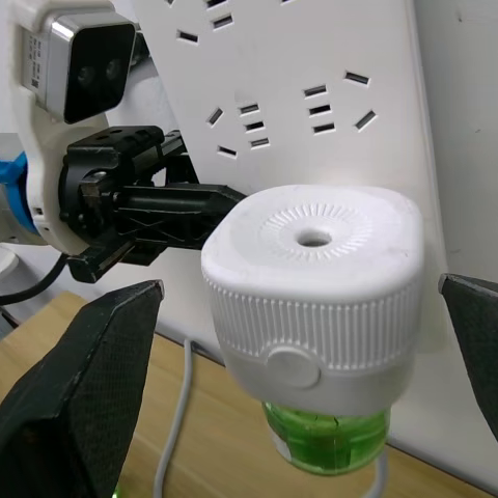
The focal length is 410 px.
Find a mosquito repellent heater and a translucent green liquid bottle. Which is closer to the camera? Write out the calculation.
Mosquito repellent heater: pixel (314, 301), depth ~ 8.8 cm
Translucent green liquid bottle: pixel (325, 441), depth ~ 12.4 cm
Comparison: 8.8 < 12.4
Answer: mosquito repellent heater
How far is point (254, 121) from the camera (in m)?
0.14
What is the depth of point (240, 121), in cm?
14.7
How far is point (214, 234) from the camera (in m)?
0.11
